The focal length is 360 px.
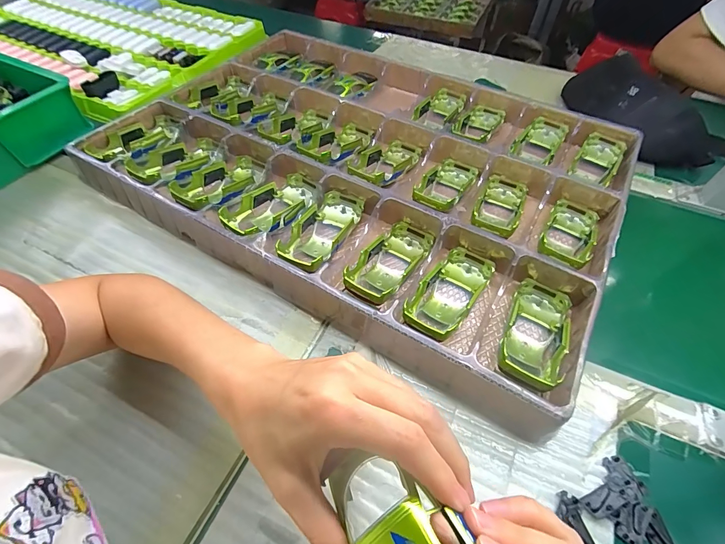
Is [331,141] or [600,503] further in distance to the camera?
[331,141]

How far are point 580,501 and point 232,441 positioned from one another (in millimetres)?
283

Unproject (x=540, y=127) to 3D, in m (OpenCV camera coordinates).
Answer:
(0.274, -0.222, 0.548)

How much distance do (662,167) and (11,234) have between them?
90.0cm

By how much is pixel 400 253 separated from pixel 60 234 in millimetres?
414

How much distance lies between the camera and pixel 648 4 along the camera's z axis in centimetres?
143.4

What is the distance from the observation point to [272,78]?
598mm

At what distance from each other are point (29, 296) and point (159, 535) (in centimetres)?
19.6

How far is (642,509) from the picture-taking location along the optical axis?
0.910 feet

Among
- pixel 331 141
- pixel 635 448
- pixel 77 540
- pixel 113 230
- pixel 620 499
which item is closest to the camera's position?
pixel 77 540

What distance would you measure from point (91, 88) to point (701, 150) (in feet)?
3.146

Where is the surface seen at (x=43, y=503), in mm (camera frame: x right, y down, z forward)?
(-172, 125, 192)

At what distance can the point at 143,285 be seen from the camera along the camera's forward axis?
0.301 meters

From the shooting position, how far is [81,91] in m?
0.598

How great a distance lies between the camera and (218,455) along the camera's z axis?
0.980ft

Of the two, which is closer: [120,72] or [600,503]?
[600,503]

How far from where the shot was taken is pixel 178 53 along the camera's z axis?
2.251ft

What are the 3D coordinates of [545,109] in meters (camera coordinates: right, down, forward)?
(0.277, -0.245, 0.537)

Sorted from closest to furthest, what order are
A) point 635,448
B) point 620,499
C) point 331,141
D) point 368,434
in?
point 368,434 → point 620,499 → point 635,448 → point 331,141

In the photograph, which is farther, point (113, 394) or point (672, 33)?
point (672, 33)

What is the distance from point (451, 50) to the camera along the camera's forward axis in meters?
0.763

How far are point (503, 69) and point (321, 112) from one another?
423 millimetres

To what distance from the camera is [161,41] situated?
0.705 metres
